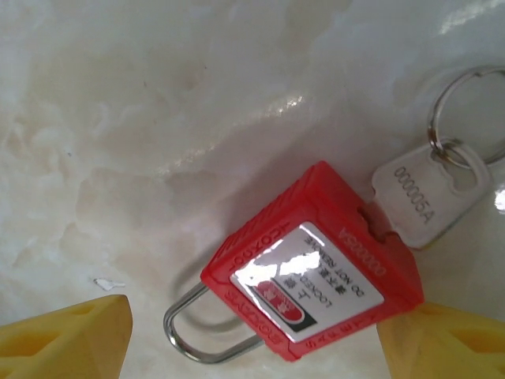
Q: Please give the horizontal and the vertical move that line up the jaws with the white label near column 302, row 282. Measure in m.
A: right: 0.012 m; up: 0.018 m
